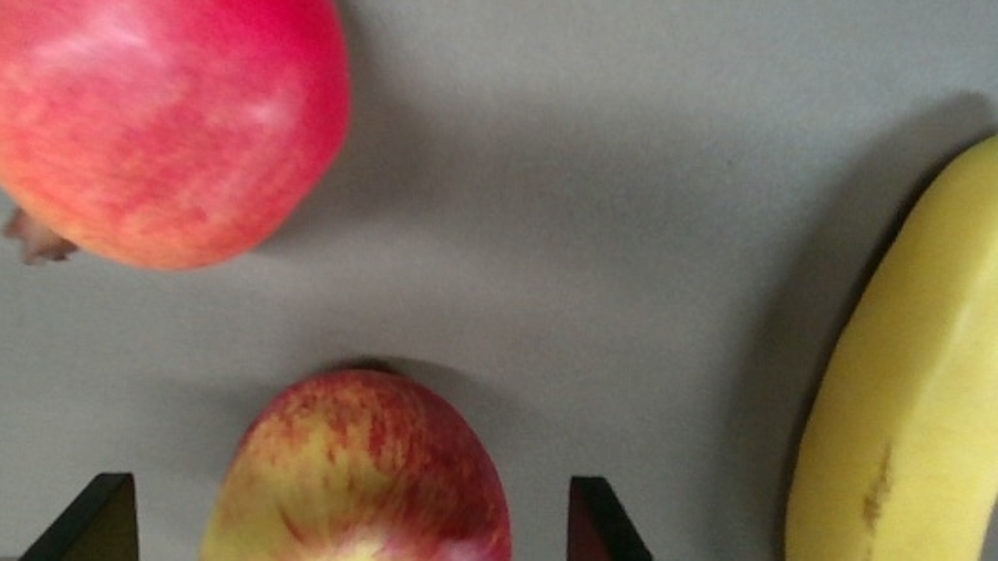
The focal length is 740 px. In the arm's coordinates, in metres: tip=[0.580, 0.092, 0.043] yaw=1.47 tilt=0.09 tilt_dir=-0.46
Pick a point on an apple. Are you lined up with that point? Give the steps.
Apple: pixel (356, 552)
Spot straight below the gripper: (352, 517)
Error right in the picture ≈ 0.002 m
Error up in the picture ≈ 0.000 m
Picture right, in the arm's axes = (cos(yaw), sin(yaw)) = (cos(1.47), sin(1.47)) = (0.101, 0.995)
Picture up, in the arm's axes = (-sin(yaw), cos(yaw)) = (-0.995, 0.101)
Move = error right * picture right + error up * picture up = 0.002 * (0.101, 0.995) + 0.000 * (-0.995, 0.101) = (0.000, 0.002) m
Target = tip + move = (0.580, 0.092) + (0.000, 0.002) = (0.580, 0.094) m
Length of the move = sqrt(0.000^2 + 0.002^2) = 0.002 m
Lined up (within 0.02 m)? 0.002 < 0.02, so yes
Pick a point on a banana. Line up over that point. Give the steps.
Banana: pixel (894, 478)
Spot straight below the gripper: (352, 517)
Error right in the picture ≈ 0.126 m
Error up in the picture ≈ 0.002 m
Picture right, in the arm's axes = (cos(yaw), sin(yaw)) = (cos(1.47), sin(1.47)) = (0.101, 0.995)
Picture up, in the arm's axes = (-sin(yaw), cos(yaw)) = (-0.995, 0.101)
Move = error right * picture right + error up * picture up = 0.126 * (0.101, 0.995) + 0.002 * (-0.995, 0.101) = (0.011, 0.126) m
Target = tip + move = (0.580, 0.092) + (0.011, 0.126) = (0.591, 0.218) m
Length of the move = sqrt(0.011^2 + 0.126^2) = 0.126 m
Already lined up (within 0.02 m)? 0.126 >= 0.02, so no
